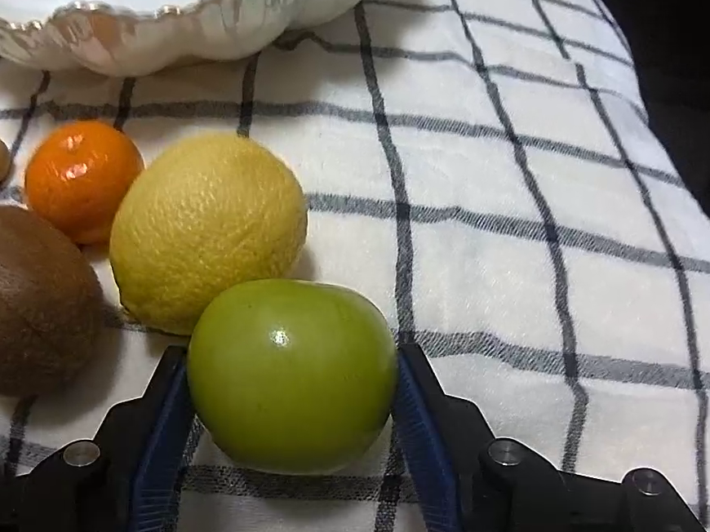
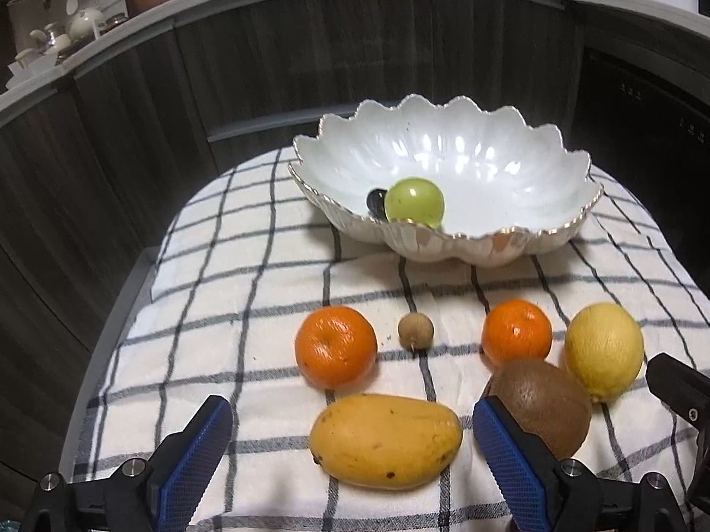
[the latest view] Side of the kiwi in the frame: right.
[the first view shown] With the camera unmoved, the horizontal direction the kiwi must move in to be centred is right.
